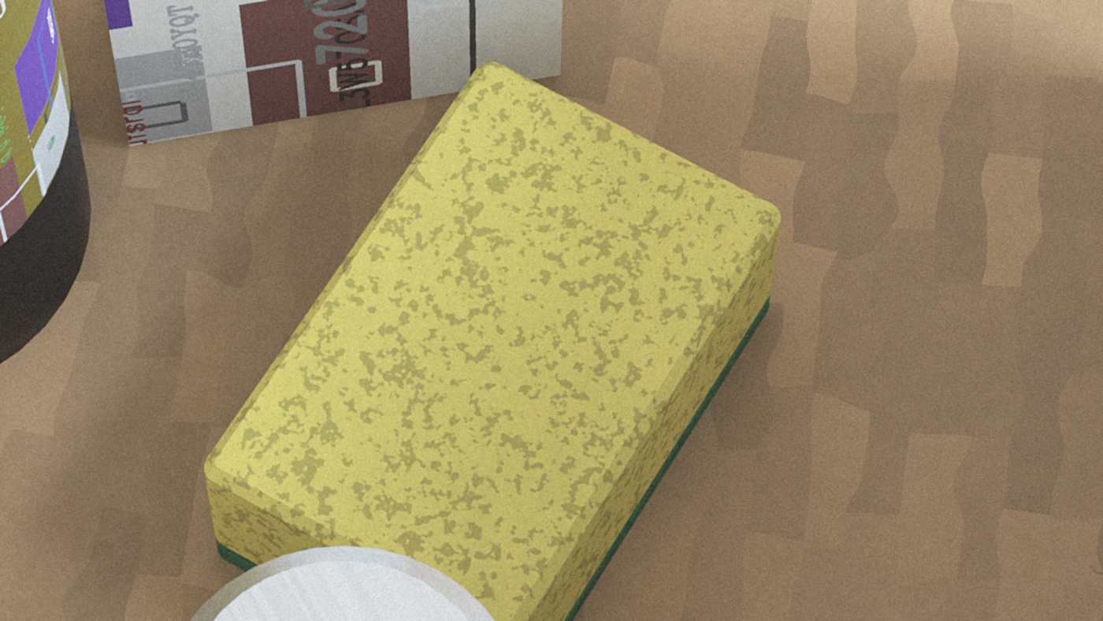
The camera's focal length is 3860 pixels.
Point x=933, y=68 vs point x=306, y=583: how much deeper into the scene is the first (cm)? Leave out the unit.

19.5

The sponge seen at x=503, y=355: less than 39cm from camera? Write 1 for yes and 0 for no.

0

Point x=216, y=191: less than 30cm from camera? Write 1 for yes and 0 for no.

0

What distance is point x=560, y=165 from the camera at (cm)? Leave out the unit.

69.3

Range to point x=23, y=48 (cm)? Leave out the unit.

64.7

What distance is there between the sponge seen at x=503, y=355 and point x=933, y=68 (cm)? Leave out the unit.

12.2

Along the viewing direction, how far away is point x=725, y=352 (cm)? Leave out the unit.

70.2

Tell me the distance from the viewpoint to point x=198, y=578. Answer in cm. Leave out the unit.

69.7

